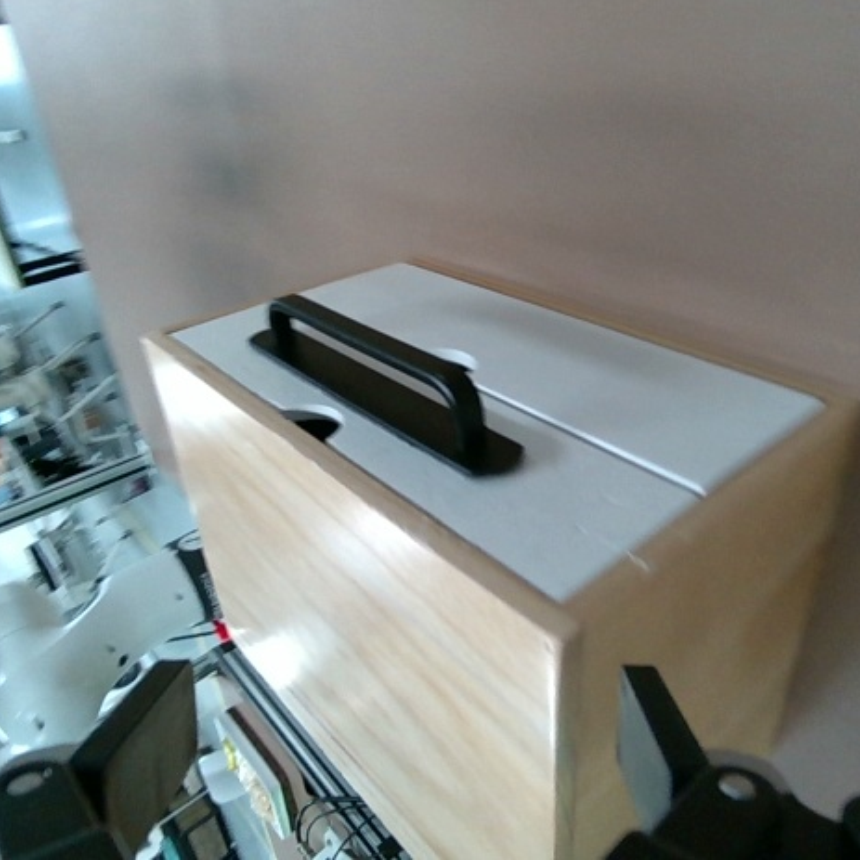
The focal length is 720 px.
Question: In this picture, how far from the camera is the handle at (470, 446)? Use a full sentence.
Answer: The range from the camera to the handle at (470, 446) is 290 mm.

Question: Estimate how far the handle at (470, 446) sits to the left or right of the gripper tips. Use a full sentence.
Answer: Compared with the fingertips, the handle at (470, 446) sits off to the side by 16 mm to the right.

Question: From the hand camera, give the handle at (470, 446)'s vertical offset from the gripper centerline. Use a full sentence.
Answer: On the wrist cam picture, the handle at (470, 446) is away from where the fingers aim, vertically, by 33 mm up.

